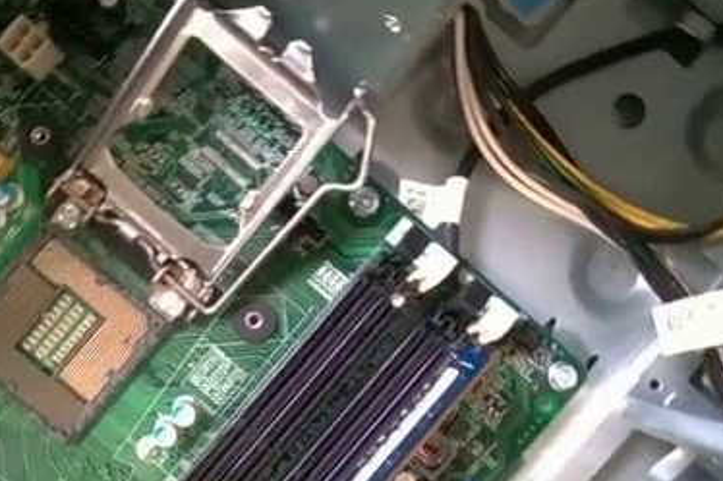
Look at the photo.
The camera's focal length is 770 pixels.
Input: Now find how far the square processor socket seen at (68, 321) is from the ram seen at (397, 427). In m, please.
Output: Roughly 0.091 m
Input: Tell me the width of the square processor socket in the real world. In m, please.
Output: Roughly 0.041 m
